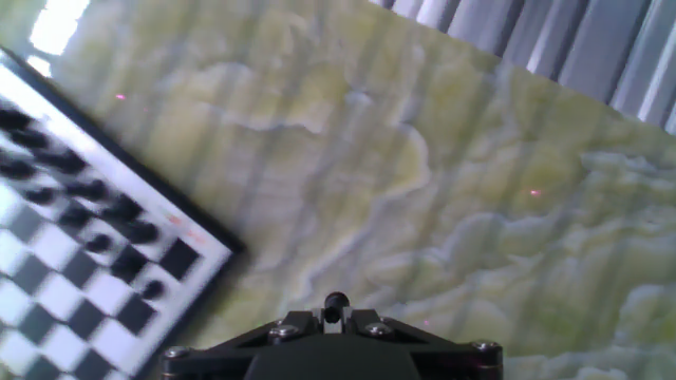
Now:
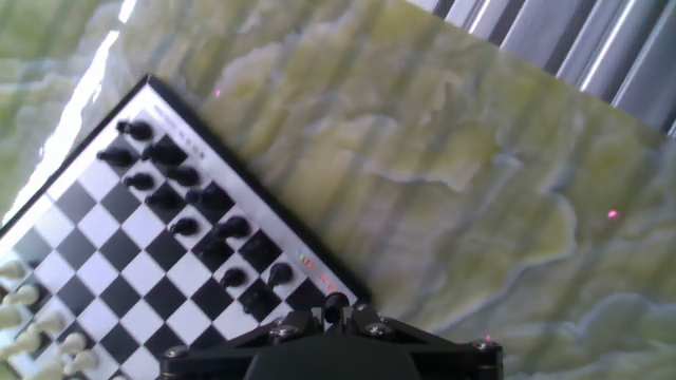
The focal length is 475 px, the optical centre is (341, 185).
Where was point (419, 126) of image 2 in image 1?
[273, 73]
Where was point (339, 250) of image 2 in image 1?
[208, 205]
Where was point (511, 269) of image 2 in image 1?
[374, 203]
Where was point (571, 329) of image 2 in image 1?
[437, 254]
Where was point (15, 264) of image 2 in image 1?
out of view
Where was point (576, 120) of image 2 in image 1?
[419, 54]
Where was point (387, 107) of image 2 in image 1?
[237, 54]
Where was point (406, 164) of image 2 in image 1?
[264, 112]
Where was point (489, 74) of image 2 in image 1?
[334, 16]
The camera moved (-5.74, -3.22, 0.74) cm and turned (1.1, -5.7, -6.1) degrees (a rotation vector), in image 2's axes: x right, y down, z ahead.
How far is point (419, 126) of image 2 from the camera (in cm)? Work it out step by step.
In image 1: (273, 73)
Lens distortion: small
With the camera's turn undone = (273, 73) rotated by (-1.1, 5.7, 6.1) degrees = (332, 79)
Parallax in x = 332 - 419 = -87 px
Pixels from centre = 332 - 341 = -9 px
Depth = (focal length * move right - pixels from centre * move ahead) / parallax = (475 * (-5.74) - (-9) * 0.74) / (-87) = (-2726.5 - (-6.66)) / (-87) = -2719.84 / (-87) = 31.3 cm
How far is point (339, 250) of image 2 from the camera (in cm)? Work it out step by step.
In image 1: (208, 205)
Lens distortion: small
With the camera's turn undone = (208, 205) rotated by (-1.1, 5.7, 6.1) degrees = (256, 202)
Parallax in x = 256 - 339 = -83 px
Pixels from centre = 256 - 341 = -85 px
Depth = (focal length * move right - pixels from centre * move ahead) / parallax = (475 * (-5.74) - (-85) * 0.74) / (-83) = (-2726.5 - (-62.9)) / (-83) = -2663.6 / (-83) = 32.1 cm
